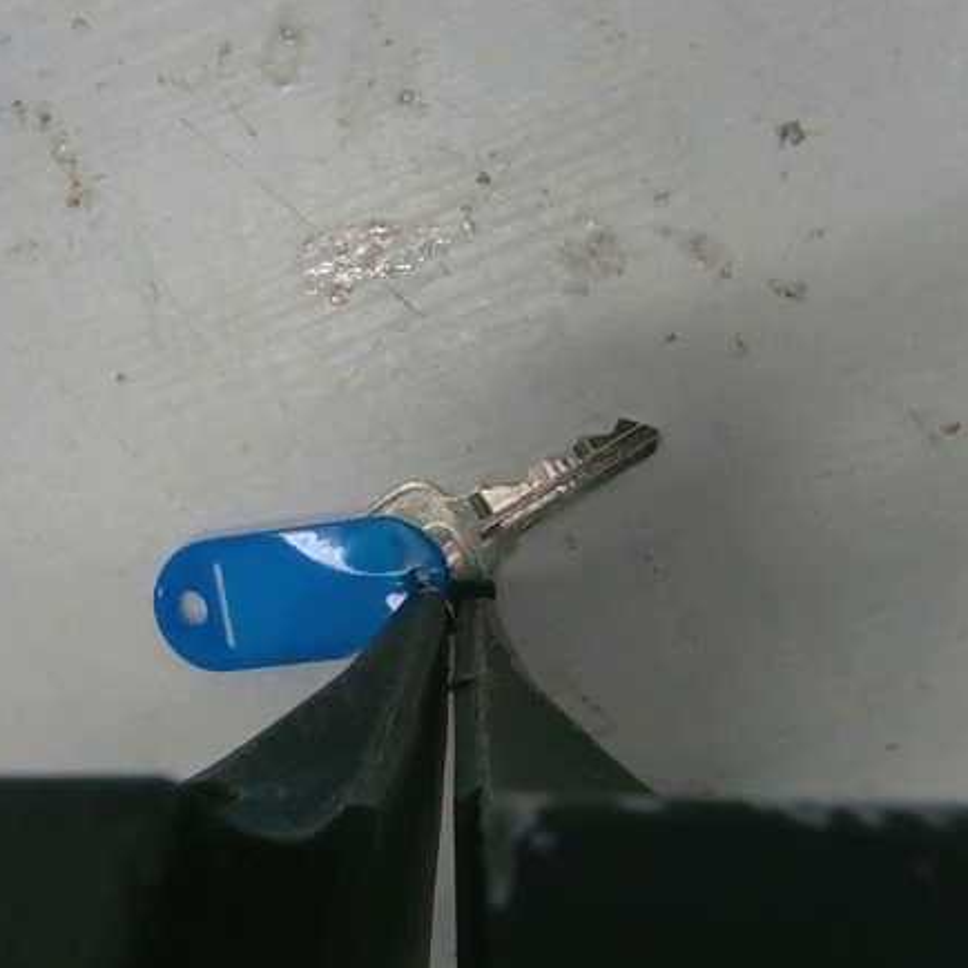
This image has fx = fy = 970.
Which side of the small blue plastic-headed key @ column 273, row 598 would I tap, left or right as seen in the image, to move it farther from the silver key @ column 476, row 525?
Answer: right
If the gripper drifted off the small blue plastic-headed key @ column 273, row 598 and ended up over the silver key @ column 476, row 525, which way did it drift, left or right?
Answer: right
